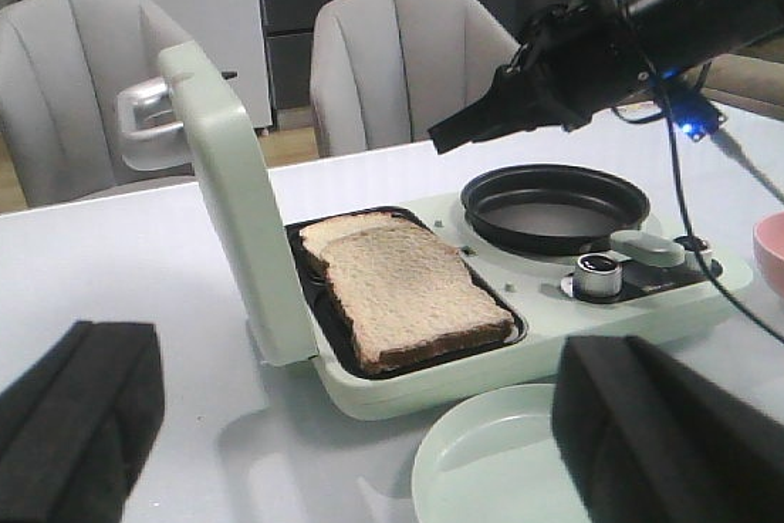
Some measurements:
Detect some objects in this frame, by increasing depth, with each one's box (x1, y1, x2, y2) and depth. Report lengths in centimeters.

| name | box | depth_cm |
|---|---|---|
| bread slice | [321, 220, 514, 375] | 48.5 |
| bread slice | [300, 210, 408, 274] | 60.7 |
| black frying pan | [462, 165, 650, 256] | 66.3 |

